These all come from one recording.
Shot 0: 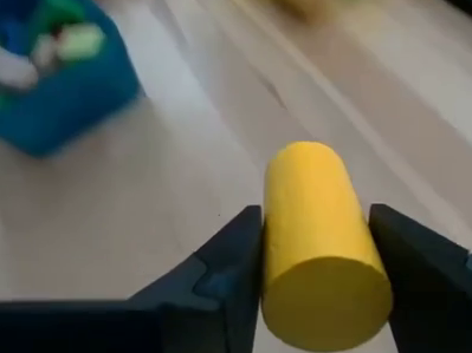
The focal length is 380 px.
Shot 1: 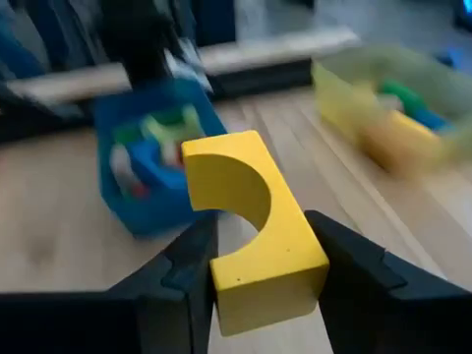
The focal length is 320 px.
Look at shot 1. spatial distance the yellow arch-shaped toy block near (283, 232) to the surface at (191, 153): 4.9 cm.
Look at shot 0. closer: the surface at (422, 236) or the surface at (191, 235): The surface at (422, 236).
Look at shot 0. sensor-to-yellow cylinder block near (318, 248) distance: 8.2 cm.
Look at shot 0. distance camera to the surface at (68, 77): 28.9 cm.
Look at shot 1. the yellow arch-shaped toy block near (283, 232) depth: 8.9 cm.
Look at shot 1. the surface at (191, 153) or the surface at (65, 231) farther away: The surface at (65, 231).
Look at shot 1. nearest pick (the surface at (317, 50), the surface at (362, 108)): The surface at (362, 108).
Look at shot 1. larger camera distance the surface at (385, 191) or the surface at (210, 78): The surface at (210, 78).
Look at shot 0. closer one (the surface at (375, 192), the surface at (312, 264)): The surface at (312, 264).
